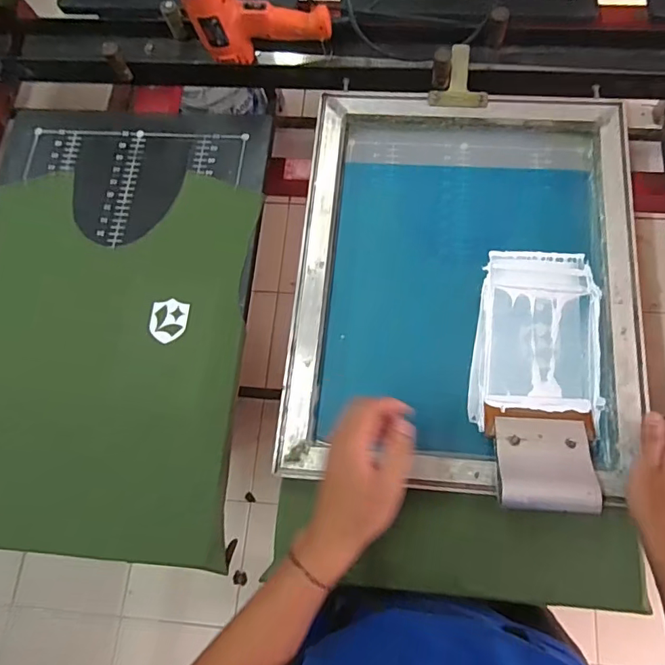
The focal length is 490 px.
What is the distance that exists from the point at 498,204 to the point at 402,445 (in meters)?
0.375

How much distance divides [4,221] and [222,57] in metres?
0.392

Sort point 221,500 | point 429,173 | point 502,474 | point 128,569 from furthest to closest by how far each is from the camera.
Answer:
point 128,569 > point 429,173 > point 221,500 > point 502,474

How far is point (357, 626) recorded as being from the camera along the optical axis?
0.454 metres

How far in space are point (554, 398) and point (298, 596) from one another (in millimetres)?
359

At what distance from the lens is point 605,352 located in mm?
586

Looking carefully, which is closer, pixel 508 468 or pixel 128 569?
pixel 508 468

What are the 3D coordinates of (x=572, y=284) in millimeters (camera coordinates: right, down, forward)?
(312, -64, 611)

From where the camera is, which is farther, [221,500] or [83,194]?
[83,194]

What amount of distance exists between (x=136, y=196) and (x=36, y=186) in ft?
0.507

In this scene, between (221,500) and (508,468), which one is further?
(221,500)

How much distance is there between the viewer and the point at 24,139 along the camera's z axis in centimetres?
78.0

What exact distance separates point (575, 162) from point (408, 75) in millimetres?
294

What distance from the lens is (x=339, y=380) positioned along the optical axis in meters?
0.624

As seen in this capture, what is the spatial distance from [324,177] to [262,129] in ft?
0.460

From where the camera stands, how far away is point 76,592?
1567 mm

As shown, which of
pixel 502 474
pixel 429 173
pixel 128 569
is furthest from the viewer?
pixel 128 569

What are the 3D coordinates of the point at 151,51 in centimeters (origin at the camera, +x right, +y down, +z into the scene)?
(-28.6, -45.2, 78.6)

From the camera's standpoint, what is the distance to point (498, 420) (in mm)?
565

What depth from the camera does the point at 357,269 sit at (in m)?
0.649

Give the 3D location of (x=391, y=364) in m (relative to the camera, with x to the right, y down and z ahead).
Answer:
(0.077, 0.038, 0.627)

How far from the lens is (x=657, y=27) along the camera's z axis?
0.701 m

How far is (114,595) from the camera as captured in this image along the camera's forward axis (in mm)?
1551
